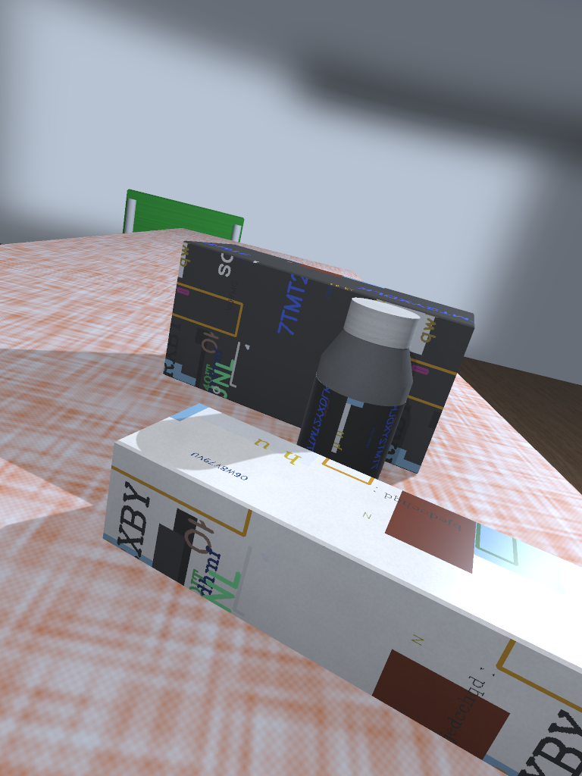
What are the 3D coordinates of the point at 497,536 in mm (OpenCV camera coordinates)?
(65, 47, 145)

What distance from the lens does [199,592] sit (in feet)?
0.471

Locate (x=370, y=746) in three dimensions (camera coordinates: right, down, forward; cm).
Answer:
(2.0, 9.0, 11.5)

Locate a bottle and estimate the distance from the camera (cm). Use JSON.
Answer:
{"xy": [361, 387], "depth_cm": 18.7}

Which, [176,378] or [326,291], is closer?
[326,291]

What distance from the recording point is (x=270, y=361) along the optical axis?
0.274 metres

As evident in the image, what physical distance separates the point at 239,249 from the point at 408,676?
0.840 ft

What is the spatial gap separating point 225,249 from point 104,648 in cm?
22.3

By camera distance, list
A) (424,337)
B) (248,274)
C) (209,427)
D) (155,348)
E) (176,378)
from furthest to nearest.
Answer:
(155,348) → (176,378) → (248,274) → (424,337) → (209,427)

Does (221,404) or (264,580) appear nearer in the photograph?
(264,580)

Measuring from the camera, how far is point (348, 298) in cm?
24.8

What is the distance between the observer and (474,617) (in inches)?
4.32

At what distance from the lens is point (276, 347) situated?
0.270 metres

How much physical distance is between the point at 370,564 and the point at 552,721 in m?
0.053

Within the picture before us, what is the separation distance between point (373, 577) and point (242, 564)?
39 millimetres

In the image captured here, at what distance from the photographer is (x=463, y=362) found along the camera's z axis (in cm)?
443.1

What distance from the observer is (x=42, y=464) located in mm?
186

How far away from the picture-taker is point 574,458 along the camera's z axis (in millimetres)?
2670
